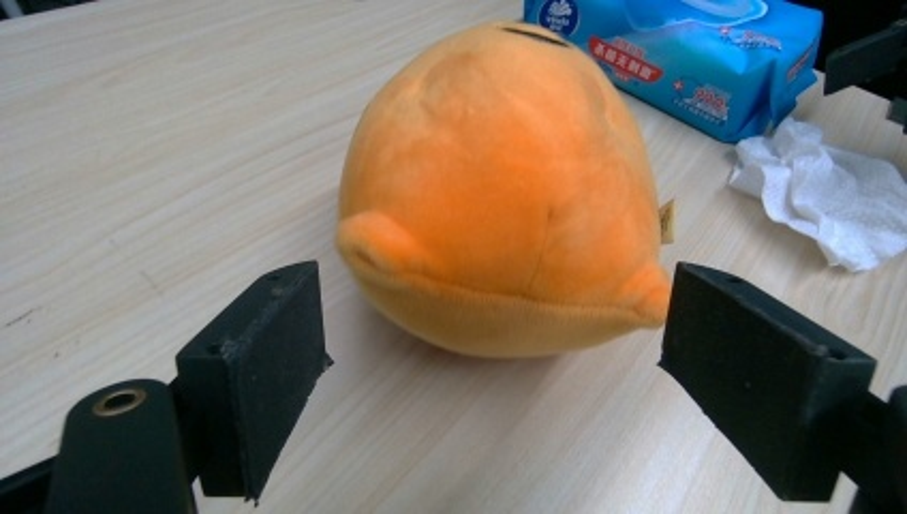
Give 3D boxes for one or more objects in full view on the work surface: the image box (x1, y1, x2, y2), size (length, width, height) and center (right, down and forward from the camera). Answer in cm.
1. orange plush toy: [336, 21, 670, 358], [10.1, 8.8, 11.2], [1.3, -0.9, 17.4] cm

